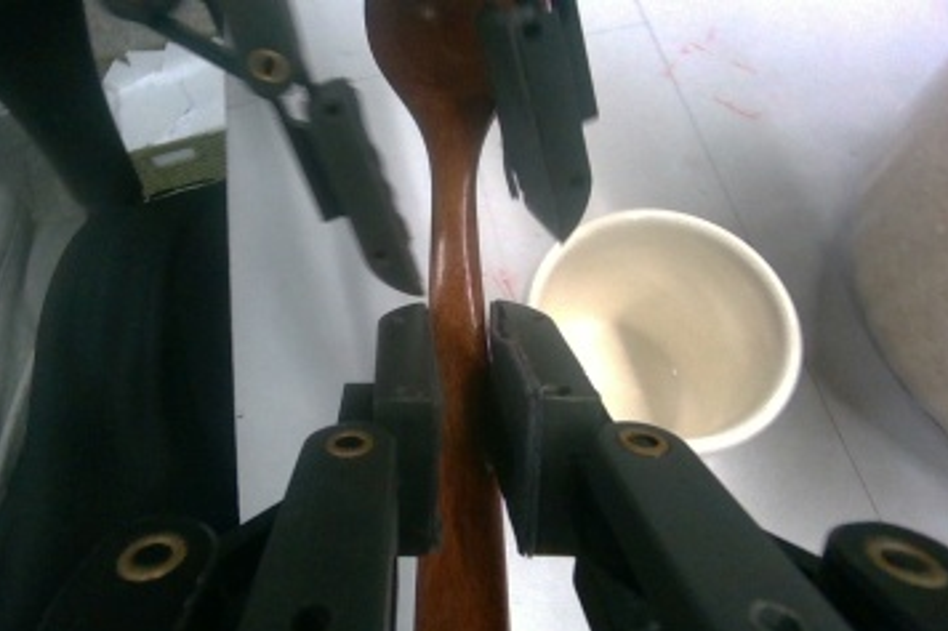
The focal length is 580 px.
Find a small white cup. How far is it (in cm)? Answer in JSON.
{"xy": [661, 296], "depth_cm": 17.4}
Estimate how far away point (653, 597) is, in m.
0.052
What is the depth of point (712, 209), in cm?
22.5
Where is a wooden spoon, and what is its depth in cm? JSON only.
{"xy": [419, 30], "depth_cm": 9.9}
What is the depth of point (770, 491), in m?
0.183
